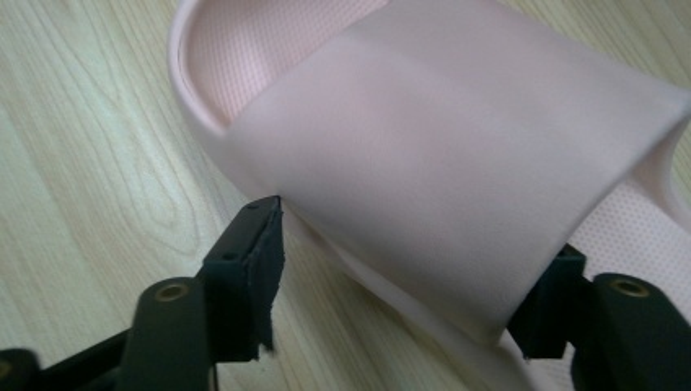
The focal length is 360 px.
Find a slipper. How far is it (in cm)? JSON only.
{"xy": [458, 144], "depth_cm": 8.8}
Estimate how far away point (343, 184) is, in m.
0.090
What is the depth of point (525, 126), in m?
0.088
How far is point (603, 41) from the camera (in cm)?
15.9
